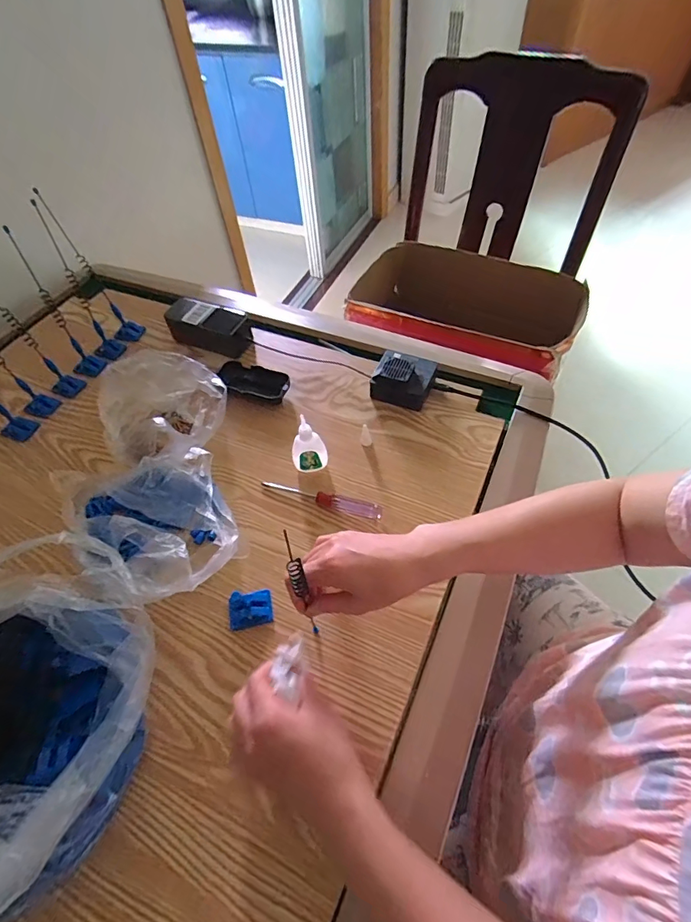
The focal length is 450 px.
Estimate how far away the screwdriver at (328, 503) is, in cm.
54.1
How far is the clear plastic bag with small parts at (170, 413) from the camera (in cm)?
60.7
